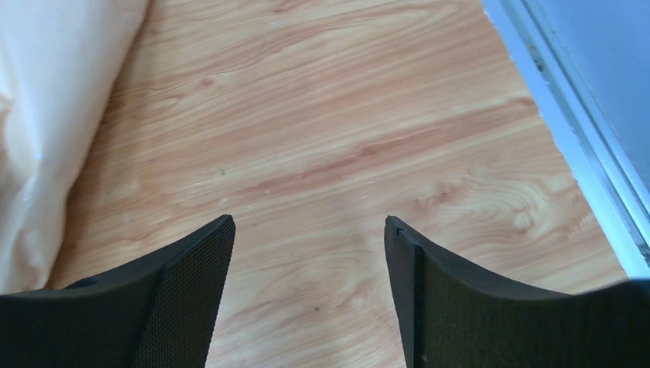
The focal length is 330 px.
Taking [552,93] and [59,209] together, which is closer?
[59,209]

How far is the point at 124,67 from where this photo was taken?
312 mm

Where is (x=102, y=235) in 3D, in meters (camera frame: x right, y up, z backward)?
(-0.186, -0.045, -0.276)

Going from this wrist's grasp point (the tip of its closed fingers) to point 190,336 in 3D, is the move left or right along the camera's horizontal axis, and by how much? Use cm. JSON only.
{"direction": "left", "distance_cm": 3.4}

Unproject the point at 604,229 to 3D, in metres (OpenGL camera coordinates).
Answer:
(0.215, -0.036, -0.248)

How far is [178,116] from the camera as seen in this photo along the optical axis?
11.66 inches

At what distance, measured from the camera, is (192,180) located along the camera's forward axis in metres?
0.28

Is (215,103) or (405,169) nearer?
(405,169)

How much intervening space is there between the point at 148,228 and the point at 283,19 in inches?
8.84

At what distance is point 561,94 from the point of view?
11.31 inches

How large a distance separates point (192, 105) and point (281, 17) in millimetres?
118

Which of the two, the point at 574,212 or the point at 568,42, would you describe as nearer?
the point at 574,212

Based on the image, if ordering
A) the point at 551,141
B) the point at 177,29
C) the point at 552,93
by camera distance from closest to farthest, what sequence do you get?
the point at 551,141 < the point at 552,93 < the point at 177,29

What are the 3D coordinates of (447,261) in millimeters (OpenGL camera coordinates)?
(35, -23, -93)

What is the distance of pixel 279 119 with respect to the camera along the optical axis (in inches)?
11.33

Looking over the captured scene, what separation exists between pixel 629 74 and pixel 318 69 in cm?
26.5

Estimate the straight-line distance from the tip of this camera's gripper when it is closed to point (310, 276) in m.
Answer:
0.12

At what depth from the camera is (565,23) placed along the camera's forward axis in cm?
30.1

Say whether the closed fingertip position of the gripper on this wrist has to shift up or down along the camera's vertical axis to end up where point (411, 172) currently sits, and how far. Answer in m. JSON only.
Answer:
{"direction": "up", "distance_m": 0.028}

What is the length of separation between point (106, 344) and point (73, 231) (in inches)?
10.91

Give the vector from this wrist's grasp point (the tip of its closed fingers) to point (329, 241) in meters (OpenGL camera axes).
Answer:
(0.012, -0.028, -0.112)

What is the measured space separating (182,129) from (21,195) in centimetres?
12.1

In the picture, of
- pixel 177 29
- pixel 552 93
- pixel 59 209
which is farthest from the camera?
pixel 177 29

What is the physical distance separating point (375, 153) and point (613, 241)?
7.74 inches

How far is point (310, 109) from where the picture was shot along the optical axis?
0.29 meters

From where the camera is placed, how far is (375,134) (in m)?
0.28

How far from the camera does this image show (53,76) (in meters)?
0.23
